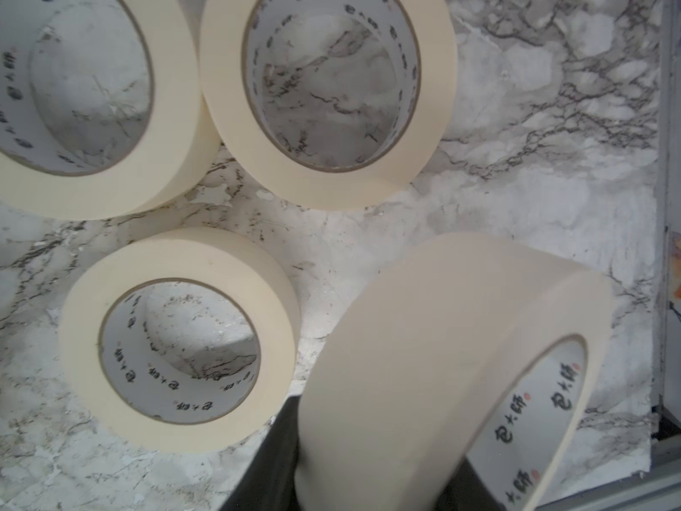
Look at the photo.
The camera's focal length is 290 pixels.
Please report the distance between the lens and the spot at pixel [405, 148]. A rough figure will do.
5 inches or so.
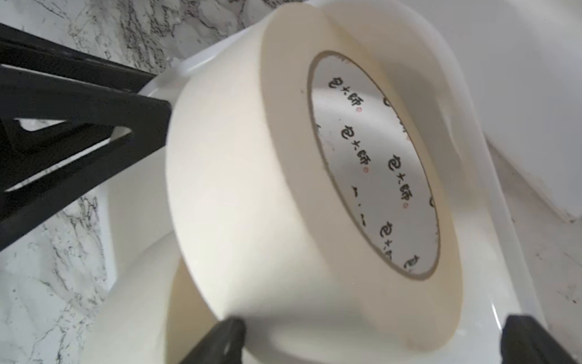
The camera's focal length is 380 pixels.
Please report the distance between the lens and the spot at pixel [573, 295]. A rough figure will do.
6 inches or so.
